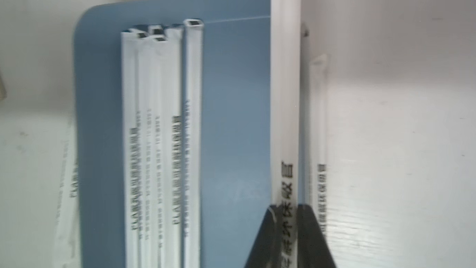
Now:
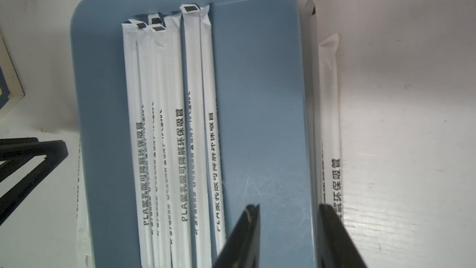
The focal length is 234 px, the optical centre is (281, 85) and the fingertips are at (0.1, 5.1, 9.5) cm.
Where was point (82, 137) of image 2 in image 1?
[77, 141]
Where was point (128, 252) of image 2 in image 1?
[113, 257]
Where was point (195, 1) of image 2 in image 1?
[199, 17]
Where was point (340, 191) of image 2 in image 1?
[325, 193]
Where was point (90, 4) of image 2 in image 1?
[92, 14]
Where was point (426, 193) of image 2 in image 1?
[397, 194]
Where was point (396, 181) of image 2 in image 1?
[373, 184]
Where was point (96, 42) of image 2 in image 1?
[96, 49]
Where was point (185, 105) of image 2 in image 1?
[183, 112]
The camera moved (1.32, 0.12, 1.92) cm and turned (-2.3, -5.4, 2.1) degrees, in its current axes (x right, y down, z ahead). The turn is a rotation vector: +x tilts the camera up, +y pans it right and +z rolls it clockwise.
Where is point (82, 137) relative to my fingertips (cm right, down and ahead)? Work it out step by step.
Same point in image 1: (77, 141)
Lens distortion: small
With the camera's turn undone = (77, 141) rotated by (2.3, 5.4, -2.1) degrees = (116, 134)
Parallax in x = 116 - 82 = 34 px
Pixels from centre = 116 - 281 = -165 px
Depth = (focal length * move right - pixels from centre * move ahead) / parallax = (234 * 1.32 - (-165) * 1.92) / 34 = (308.88 - (-316.8)) / 34 = 625.68 / 34 = 18.4 cm
Right of the camera ≈ -15.7 cm
Down from the camera ≈ 3.8 cm
Offset = (right, down, depth) - fingertips = (-15.7, 3.8, 18.4) - (0.1, 5.1, 9.5) = (-15.8, -1.3, 8.9) cm
Would closing now pinch that exact spot? no
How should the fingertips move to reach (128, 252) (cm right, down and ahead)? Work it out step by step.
Same point in image 1: (113, 257)
Lens distortion: small
With the camera's turn undone = (113, 257) rotated by (2.3, 5.4, -2.1) degrees = (154, 239)
Parallax in x = 154 - 128 = 26 px
Pixels from centre = 154 - 281 = -127 px
Depth = (focal length * move right - pixels from centre * move ahead) / parallax = (234 * 1.32 - (-127) * 1.92) / 26 = (308.88 - (-243.84)) / 26 = 552.72 / 26 = 21.3 cm
Right of the camera ≈ -14.0 cm
Down from the camera ≈ 14.2 cm
Offset = (right, down, depth) - fingertips = (-14.0, 14.2, 21.3) - (0.1, 5.1, 9.5) = (-14.1, 9.1, 11.8) cm
Would closing now pinch that exact spot? no
